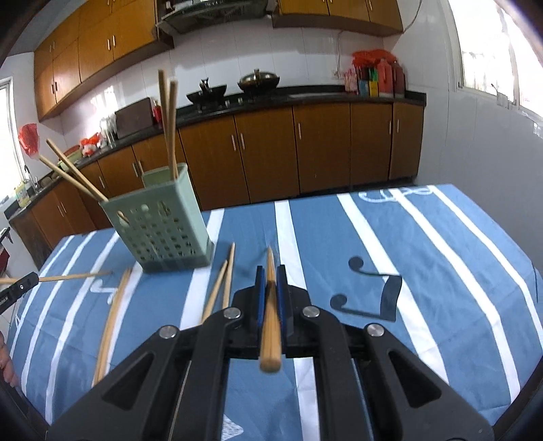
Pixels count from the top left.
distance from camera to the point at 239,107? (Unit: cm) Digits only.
116.2
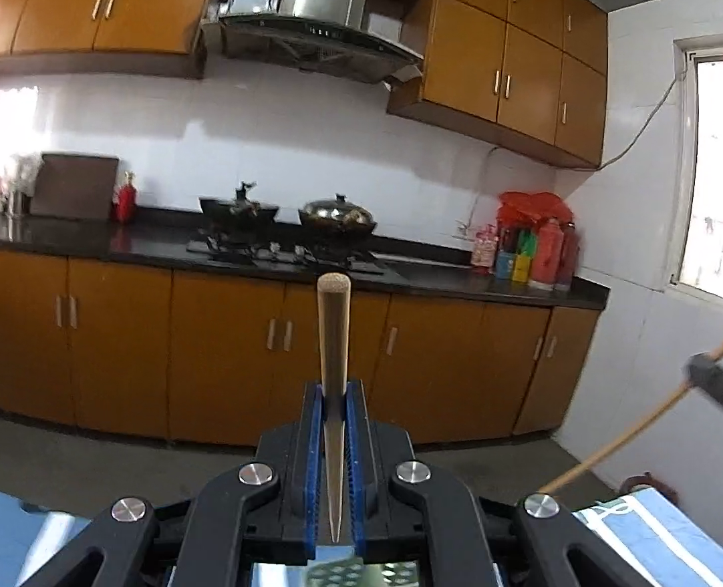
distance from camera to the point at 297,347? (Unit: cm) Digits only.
141.5
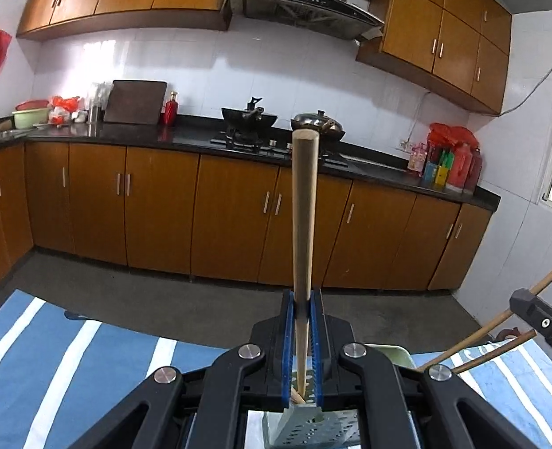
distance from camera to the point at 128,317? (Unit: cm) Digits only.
112.6
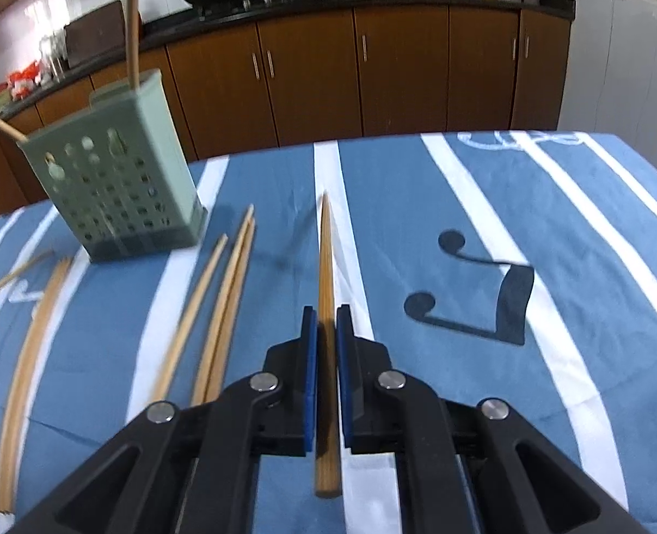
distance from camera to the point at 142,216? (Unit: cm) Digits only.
24.5
